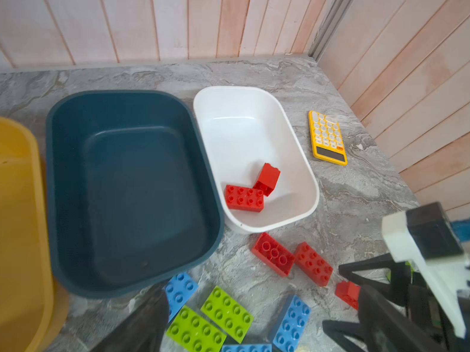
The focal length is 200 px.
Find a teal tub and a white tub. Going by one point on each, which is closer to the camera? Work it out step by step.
Teal tub: at (131, 185), depth ≈ 29.1 cm
White tub: at (240, 129), depth ≈ 40.2 cm
Depths: 29.1 < 40.2
Closer: teal tub
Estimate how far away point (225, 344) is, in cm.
24.4
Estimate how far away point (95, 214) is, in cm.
26.0
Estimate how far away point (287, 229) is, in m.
0.353
